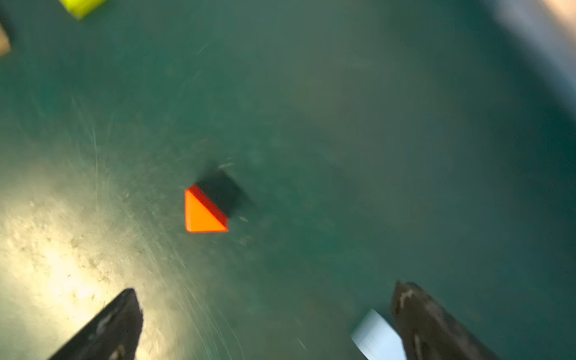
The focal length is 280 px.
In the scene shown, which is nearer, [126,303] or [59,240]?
[126,303]

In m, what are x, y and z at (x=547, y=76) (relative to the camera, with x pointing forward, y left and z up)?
(0.279, -0.238, 0.090)

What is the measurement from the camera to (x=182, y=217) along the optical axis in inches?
8.60

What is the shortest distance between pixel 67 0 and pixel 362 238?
0.281 metres

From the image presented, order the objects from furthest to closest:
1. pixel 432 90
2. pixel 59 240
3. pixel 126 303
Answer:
pixel 432 90 > pixel 59 240 > pixel 126 303

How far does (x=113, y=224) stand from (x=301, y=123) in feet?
0.546

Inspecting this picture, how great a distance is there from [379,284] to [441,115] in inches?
5.84

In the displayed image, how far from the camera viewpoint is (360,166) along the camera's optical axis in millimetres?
249

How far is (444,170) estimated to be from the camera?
0.873 feet

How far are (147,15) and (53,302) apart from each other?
216mm

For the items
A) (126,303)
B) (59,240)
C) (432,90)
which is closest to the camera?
(126,303)

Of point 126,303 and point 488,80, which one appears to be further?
point 488,80

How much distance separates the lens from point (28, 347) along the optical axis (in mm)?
198

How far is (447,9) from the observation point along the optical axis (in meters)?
0.265

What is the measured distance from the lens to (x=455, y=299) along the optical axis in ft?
0.884

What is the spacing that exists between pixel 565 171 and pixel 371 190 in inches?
7.53

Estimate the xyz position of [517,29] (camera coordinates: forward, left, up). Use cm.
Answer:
(26.8, -20.6, 12.8)

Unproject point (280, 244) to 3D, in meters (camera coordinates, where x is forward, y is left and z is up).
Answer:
(0.236, 0.007, -0.048)

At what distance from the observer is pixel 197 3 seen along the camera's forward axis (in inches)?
8.55

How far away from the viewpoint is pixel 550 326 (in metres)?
0.288

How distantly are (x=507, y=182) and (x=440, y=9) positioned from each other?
15.9 cm

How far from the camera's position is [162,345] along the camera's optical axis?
21.8cm
